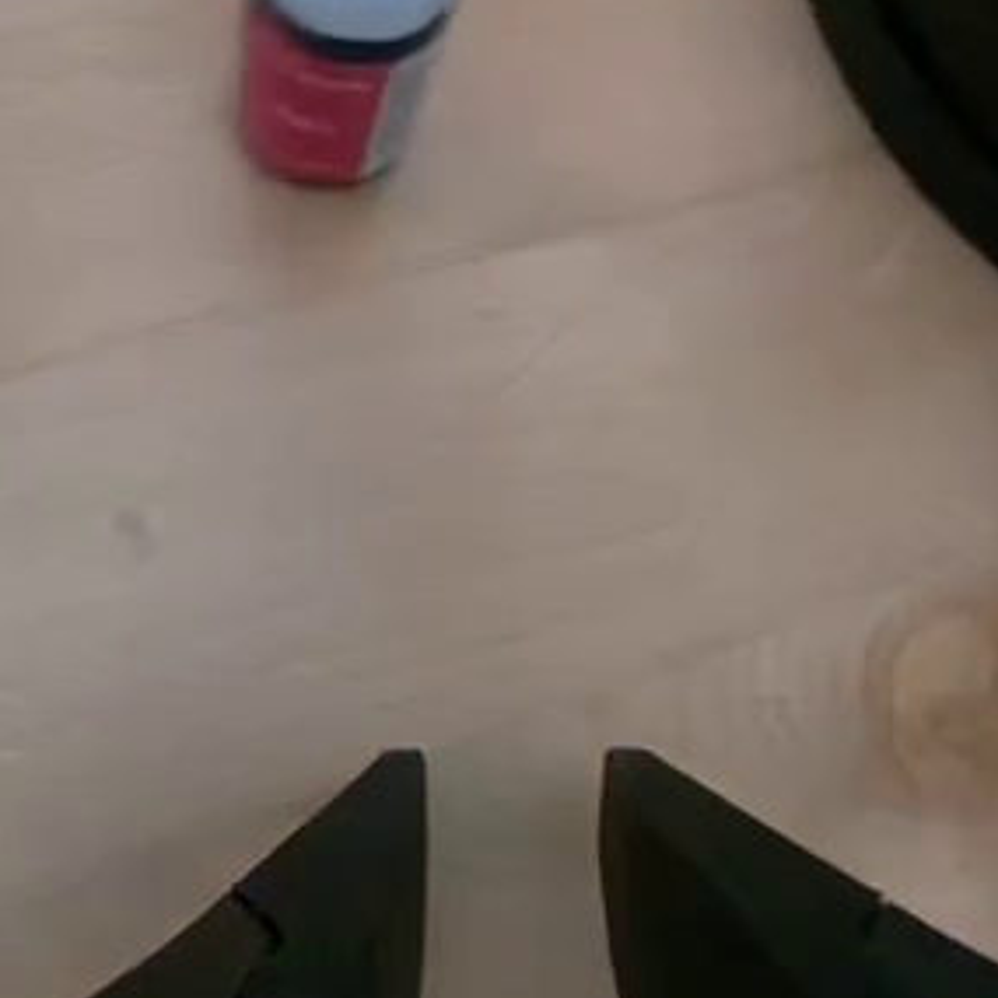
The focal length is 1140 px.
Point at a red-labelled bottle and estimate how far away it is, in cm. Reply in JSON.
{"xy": [348, 15], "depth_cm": 9.8}
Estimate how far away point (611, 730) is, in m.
0.11
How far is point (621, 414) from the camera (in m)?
0.12
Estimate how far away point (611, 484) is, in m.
0.12
